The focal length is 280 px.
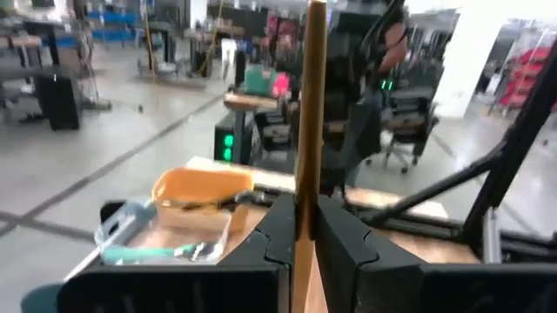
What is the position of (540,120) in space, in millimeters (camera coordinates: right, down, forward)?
(497, -73, 533)

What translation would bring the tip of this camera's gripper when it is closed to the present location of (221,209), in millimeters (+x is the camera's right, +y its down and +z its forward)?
(-135, 88, 488)

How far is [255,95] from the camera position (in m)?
1.858

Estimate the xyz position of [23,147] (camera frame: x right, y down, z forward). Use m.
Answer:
(-2.366, -0.104, 2.563)

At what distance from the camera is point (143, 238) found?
555mm

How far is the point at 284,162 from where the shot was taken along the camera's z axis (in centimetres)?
263.8

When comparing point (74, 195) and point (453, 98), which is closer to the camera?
point (74, 195)

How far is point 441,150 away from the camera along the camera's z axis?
369.0 centimetres

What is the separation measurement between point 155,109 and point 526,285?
4.387m

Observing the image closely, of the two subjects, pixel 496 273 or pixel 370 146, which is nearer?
pixel 496 273

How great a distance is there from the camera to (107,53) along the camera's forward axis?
239.27 inches

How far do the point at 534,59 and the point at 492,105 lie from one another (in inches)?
36.45

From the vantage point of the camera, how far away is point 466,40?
14.875 feet

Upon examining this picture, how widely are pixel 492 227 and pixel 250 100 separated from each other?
139.2 cm

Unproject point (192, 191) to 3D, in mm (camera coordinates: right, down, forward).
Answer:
(-209, 79, 674)

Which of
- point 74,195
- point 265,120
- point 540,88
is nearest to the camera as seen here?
point 265,120

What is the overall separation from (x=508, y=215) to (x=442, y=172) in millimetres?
727

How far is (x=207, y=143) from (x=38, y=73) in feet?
5.950

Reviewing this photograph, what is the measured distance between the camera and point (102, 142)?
112.59 inches

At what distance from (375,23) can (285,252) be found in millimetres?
320

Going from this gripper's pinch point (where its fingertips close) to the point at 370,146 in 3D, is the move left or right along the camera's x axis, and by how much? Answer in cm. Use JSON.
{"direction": "right", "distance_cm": 8.2}

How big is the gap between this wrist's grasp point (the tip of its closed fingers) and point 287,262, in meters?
0.052

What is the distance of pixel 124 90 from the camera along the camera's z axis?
4547mm

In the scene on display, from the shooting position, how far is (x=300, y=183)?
3.93 inches

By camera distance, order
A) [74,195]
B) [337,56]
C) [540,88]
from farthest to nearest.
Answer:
[74,195] → [540,88] → [337,56]

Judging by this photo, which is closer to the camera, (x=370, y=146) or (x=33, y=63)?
(x=370, y=146)

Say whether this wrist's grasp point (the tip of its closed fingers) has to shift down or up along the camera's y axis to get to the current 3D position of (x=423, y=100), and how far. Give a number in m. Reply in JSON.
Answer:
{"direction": "up", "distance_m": 0.077}
